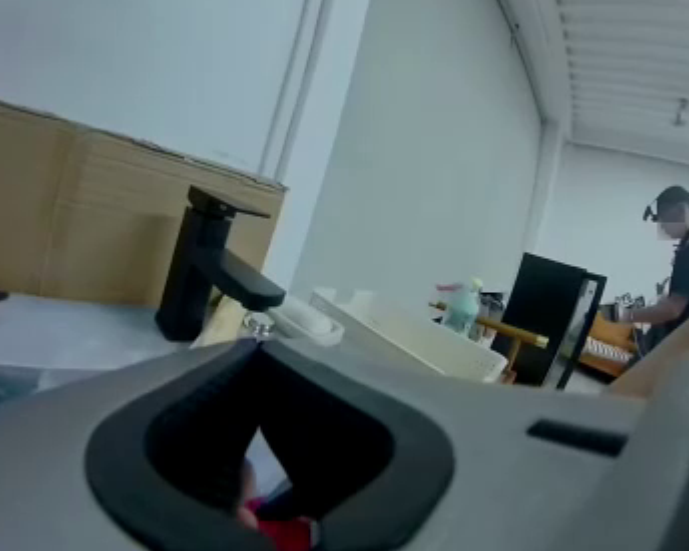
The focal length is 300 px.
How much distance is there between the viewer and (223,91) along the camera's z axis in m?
0.350

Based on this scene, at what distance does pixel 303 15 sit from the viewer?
0.390 m

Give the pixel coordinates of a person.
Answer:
(675, 271)

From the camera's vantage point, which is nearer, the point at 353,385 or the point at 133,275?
the point at 353,385

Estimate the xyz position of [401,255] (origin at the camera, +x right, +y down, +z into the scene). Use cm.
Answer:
(24.8, -8.3, 135.2)

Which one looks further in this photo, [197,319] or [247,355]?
[197,319]

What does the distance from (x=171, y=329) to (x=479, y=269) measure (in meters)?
2.548

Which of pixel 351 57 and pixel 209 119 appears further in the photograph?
pixel 351 57

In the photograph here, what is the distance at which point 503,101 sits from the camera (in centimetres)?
193.0

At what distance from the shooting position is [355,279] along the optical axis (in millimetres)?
1138

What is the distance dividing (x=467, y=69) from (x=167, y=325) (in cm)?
173.5

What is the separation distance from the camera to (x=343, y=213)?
37.12 inches

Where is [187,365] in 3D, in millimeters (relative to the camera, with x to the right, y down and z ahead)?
(-46, 30, 85)

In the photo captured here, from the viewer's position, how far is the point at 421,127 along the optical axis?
1137 millimetres

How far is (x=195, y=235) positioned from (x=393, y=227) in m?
1.010

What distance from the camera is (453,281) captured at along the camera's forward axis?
2051 mm

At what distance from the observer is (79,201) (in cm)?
24.5

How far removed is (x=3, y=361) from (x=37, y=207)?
175 millimetres
